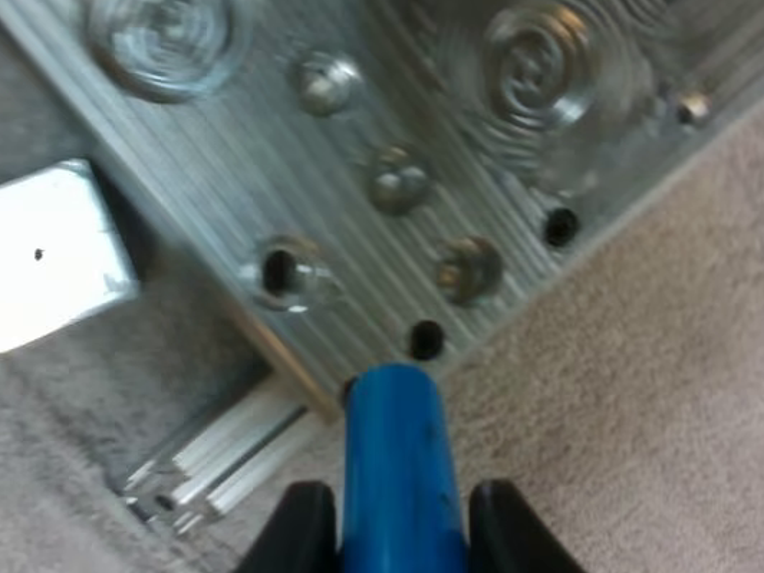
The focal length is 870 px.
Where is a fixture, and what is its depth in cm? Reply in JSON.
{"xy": [359, 124], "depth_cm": 21.5}
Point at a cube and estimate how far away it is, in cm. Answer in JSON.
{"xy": [26, 256], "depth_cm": 22.9}
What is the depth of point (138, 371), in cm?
26.7
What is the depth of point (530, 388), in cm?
29.5
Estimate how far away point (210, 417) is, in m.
0.257
